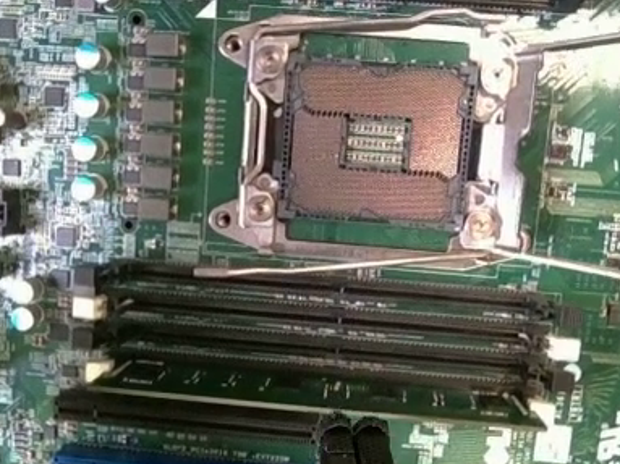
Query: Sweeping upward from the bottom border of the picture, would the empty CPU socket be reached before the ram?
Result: no
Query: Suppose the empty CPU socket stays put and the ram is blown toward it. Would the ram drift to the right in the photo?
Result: yes
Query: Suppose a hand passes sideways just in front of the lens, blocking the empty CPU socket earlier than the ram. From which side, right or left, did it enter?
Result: right
